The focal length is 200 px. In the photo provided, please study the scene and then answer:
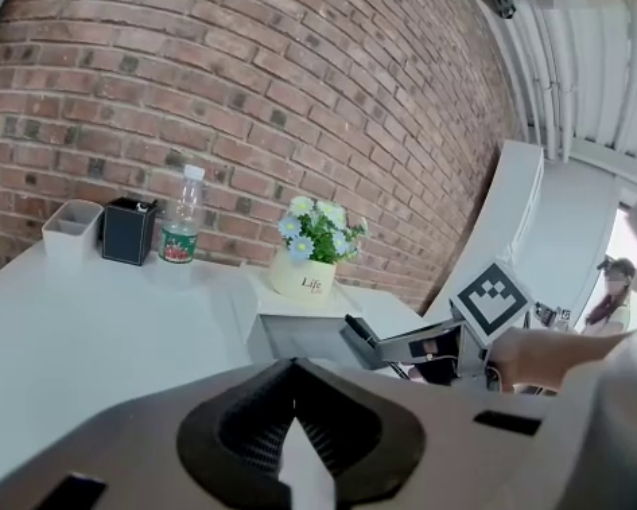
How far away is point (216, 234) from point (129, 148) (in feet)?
0.95

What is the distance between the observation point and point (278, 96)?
412mm

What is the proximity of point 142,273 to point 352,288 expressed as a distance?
67.9 cm

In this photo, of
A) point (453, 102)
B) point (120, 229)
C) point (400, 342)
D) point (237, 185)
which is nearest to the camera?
point (400, 342)

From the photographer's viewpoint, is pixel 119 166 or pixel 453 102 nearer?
pixel 119 166

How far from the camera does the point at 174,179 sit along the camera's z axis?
0.37m

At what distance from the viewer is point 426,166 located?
0.78 meters

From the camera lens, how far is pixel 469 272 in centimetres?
113.6

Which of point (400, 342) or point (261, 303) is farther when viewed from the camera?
point (261, 303)

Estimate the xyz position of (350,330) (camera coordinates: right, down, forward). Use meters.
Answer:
(0.071, 0.161, 0.424)

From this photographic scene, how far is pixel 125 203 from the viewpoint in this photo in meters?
0.31

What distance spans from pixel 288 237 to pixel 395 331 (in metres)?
0.47

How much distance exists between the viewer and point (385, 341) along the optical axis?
0.868 feet

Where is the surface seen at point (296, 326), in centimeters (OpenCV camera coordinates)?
(-3.8, 13.1, 36.0)

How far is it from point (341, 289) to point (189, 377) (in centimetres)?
36.2

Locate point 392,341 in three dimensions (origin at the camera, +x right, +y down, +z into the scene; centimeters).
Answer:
(9.9, 11.3, 25.5)

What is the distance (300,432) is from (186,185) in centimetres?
39.1

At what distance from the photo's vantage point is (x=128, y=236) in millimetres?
292

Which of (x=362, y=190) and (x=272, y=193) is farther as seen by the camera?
(x=362, y=190)

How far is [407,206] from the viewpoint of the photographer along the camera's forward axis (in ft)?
2.69

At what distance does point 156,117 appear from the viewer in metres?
0.30

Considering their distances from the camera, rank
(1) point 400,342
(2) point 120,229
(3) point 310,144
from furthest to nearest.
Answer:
(3) point 310,144 → (2) point 120,229 → (1) point 400,342

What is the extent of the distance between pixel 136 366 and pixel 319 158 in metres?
0.60
